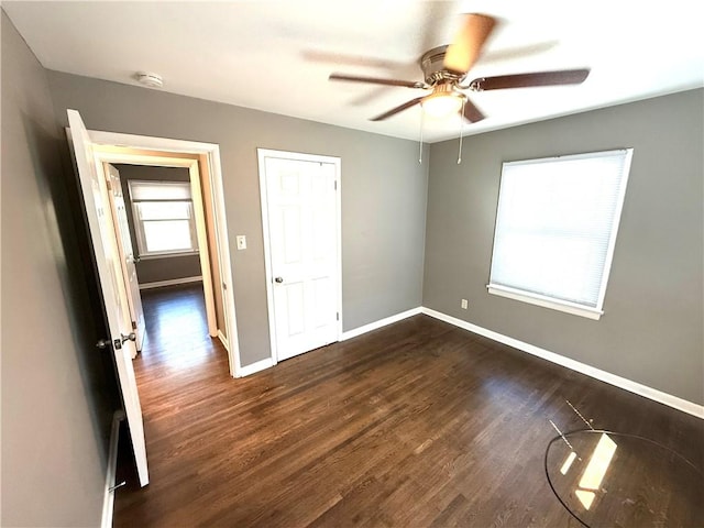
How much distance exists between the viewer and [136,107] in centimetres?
189

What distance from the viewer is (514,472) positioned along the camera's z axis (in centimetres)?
172

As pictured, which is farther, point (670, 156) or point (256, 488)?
point (670, 156)

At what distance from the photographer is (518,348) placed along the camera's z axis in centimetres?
315

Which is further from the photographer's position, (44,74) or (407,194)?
(407,194)

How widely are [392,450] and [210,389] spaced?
5.37 ft

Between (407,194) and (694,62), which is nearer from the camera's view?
(694,62)

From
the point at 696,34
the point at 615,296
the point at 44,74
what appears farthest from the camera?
the point at 615,296

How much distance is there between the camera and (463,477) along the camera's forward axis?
168 cm

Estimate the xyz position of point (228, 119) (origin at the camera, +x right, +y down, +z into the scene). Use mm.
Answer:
(-992, -1159, 2254)

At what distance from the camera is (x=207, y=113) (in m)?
2.16

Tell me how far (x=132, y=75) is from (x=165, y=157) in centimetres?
112

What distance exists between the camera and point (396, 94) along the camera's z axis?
203 centimetres

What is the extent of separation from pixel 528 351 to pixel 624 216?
158cm

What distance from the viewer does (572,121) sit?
2504mm

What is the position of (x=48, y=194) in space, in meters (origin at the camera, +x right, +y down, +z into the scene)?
(-1.54, -0.36, 1.43)

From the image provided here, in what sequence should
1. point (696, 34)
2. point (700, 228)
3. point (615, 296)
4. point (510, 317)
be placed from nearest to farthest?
point (696, 34), point (700, 228), point (615, 296), point (510, 317)

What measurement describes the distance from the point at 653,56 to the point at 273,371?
3.49 meters

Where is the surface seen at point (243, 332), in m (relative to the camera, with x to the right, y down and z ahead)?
(-1.01, 0.64, 2.62)

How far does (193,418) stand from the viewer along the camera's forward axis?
7.06 feet

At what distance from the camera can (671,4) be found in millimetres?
1133

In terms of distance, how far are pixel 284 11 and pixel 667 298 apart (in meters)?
3.23

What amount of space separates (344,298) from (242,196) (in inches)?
62.9
